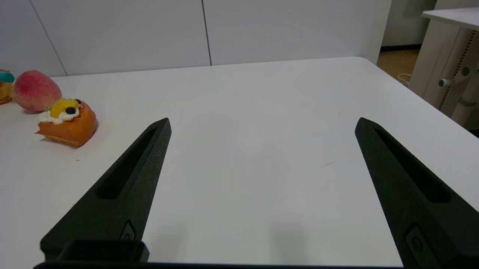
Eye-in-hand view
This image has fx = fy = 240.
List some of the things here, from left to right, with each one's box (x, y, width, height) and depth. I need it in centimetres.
teal plastic object: [0, 71, 15, 12]; 52.6 cm
yellow wicker basket: [0, 69, 13, 36]; 52.5 cm
red peach: [12, 70, 50, 42]; 44.8 cm
orange pastry toy: [36, 98, 62, 49]; 35.8 cm

